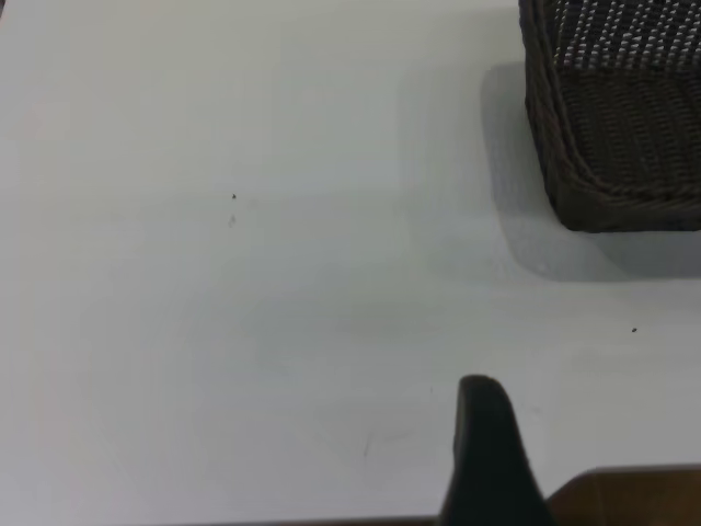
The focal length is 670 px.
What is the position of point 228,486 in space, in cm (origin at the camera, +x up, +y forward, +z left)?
(-13.0, 40.8, 7.8)

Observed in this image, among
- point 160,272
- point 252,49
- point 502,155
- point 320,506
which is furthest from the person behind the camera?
point 252,49

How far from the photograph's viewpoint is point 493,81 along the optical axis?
21.98 inches

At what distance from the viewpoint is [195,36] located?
0.58 metres

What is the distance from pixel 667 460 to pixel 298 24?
0.44 metres

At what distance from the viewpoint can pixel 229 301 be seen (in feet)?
1.52

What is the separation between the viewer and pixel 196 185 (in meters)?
0.51

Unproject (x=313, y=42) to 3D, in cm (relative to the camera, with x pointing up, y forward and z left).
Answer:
(19.6, 57.6, 3.7)

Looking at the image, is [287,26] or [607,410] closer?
[607,410]

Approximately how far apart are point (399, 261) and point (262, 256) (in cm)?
9.8

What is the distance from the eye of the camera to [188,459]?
41.5 cm

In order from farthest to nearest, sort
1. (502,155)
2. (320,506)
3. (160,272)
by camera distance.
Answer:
(502,155) → (160,272) → (320,506)

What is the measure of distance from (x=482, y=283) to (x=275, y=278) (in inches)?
5.75

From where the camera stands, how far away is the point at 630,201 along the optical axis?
390 millimetres

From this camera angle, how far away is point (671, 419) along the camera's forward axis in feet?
1.41

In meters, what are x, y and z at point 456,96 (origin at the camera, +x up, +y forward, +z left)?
(0.143, 0.551, -0.081)

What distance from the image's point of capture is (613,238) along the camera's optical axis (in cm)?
49.1

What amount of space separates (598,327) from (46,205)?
404 millimetres

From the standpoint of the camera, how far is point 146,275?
0.47 meters

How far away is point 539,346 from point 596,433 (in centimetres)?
6.4

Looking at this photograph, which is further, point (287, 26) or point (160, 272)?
point (287, 26)

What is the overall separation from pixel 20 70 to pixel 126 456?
0.34 m

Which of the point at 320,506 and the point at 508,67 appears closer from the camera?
the point at 320,506
